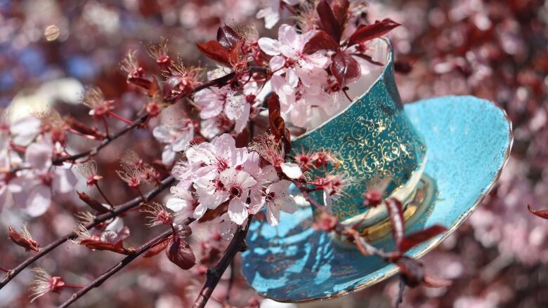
Prompt: Give me the width of the teacup seen at (371, 145), please. (Unit: cm) Roughly is fine.
Response: About 5cm across.

Prompt: ok so the teacup seen at (371, 145) or the teacup rim seen at (360, 97), which is the big one
Response: Looks like the teacup.

